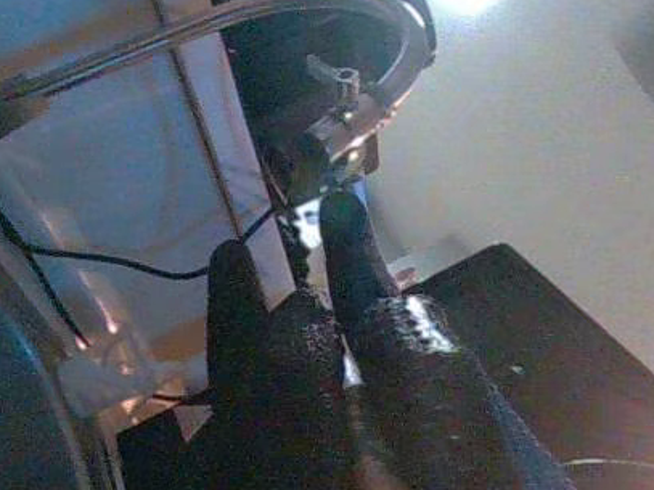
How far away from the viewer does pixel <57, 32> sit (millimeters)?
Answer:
approximately 453 mm
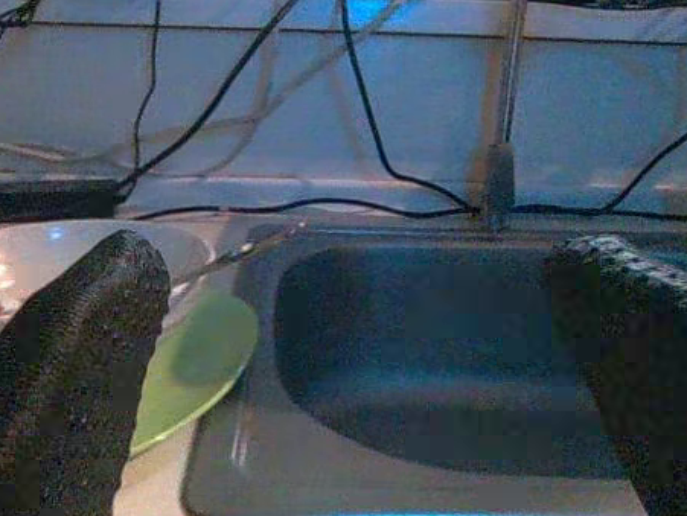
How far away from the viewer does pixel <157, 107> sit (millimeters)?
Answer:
approximately 624 mm
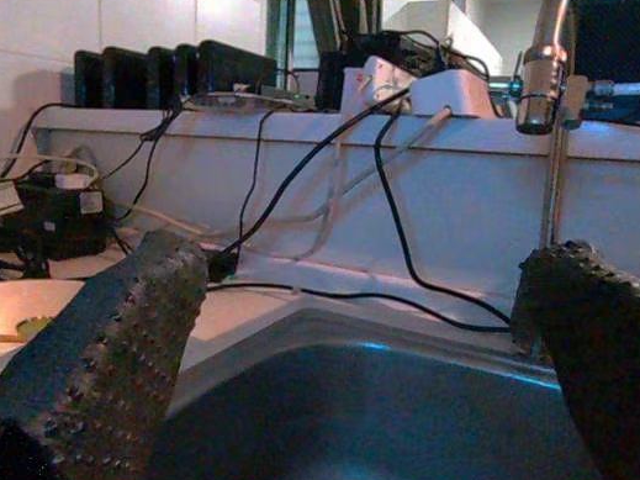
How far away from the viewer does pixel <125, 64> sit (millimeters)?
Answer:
approximately 838 mm
